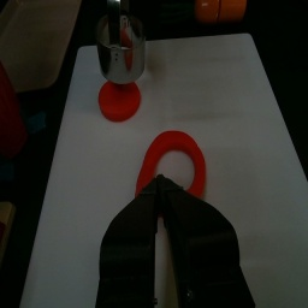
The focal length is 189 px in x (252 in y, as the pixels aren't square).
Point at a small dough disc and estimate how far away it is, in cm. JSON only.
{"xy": [120, 101], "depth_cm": 22.6}
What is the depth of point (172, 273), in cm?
15.5
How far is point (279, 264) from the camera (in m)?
0.154
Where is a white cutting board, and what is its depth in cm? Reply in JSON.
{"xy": [247, 132], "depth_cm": 21.0}
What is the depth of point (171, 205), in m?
0.098
